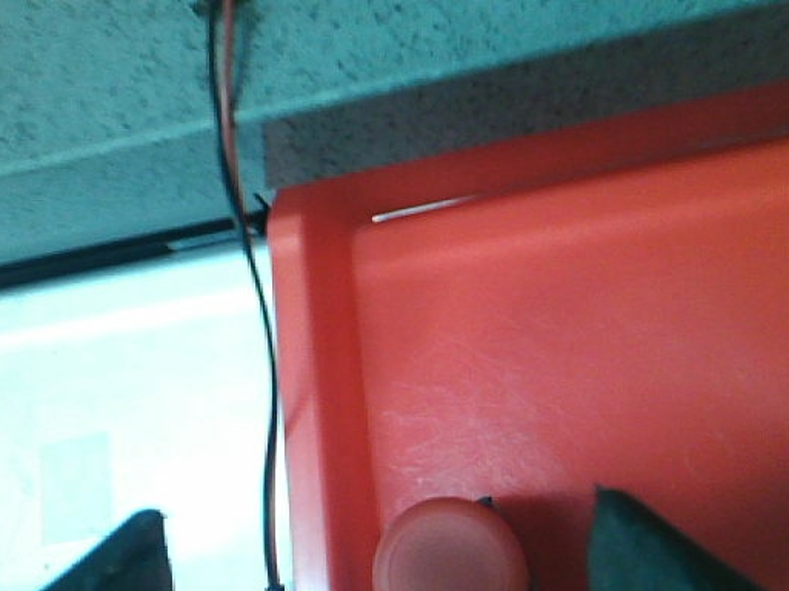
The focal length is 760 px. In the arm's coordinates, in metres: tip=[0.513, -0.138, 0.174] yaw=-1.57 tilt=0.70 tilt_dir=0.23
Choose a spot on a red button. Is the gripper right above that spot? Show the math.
Red button: at (448, 573)
Spot straight below the gripper: (450, 573)
Gap right in the picture ≈ 0.000 m
Gap up in the picture ≈ 0.000 m
Picture right, in the arm's axes = (cos(yaw), sin(yaw)) = (cos(-1.57), sin(-1.57)) = (0.001, -1.000)
Picture up, in the arm's axes = (-sin(yaw), cos(yaw)) = (1.000, 0.001)
Move = gap right * picture right + gap up * picture up = 0.000 * (0.001, -1.000) + 0.000 * (1.000, 0.001) = (0.000, 0.000) m
Goal = tip + move = (0.513, -0.138) + (0.000, 0.000) = (0.513, -0.138) m
Distance to move = sqrt(0.000^2 + 0.000^2) = 0.000 m
Lined up (within 0.02 m)? 0.000 < 0.02, so yes
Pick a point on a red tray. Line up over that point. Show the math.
Red tray: at (623, 323)
Spot straight below the gripper: (450, 573)
Gap right in the picture ≈ 0.057 m
Gap up in the picture ≈ 0.084 m
Picture right, in the arm's axes = (cos(yaw), sin(yaw)) = (cos(-1.57), sin(-1.57)) = (0.001, -1.000)
Picture up, in the arm's axes = (-sin(yaw), cos(yaw)) = (1.000, 0.001)
Move = gap right * picture right + gap up * picture up = 0.057 * (0.001, -1.000) + 0.084 * (1.000, 0.001) = (0.084, -0.057) m
Goal = tip + move = (0.513, -0.138) + (0.084, -0.057) = (0.597, -0.195) m
Distance to move = sqrt(0.084^2 + (-0.057)^2) = 0.102 m
Lined up before the move (within 0.02 m)? 0.102 >= 0.02, so no
